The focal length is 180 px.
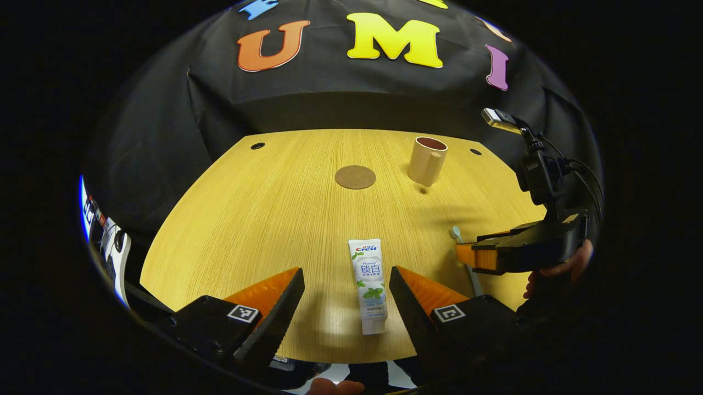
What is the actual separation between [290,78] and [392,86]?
336mm

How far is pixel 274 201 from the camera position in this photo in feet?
0.953

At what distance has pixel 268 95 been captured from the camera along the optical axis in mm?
438

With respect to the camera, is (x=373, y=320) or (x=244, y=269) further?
(x=244, y=269)

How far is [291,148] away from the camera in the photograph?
0.447 m

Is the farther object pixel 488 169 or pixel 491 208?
pixel 488 169

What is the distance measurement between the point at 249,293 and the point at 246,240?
0.165 metres

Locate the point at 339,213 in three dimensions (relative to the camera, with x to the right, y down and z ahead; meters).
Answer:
(-0.019, 0.024, 0.276)

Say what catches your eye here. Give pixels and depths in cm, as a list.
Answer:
- white toothpaste tube [369, 285]: 17.0 cm

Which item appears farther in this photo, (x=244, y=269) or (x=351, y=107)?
(x=351, y=107)

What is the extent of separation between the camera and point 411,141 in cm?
49.8

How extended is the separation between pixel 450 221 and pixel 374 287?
0.609ft

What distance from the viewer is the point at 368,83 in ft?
1.426

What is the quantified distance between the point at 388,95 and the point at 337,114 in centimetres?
18.6

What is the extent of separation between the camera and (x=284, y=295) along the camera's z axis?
3.73 inches

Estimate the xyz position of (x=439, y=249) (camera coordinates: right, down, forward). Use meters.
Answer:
(0.130, 0.083, 0.224)

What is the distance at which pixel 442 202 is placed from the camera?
0.972ft

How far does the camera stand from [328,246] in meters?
0.230
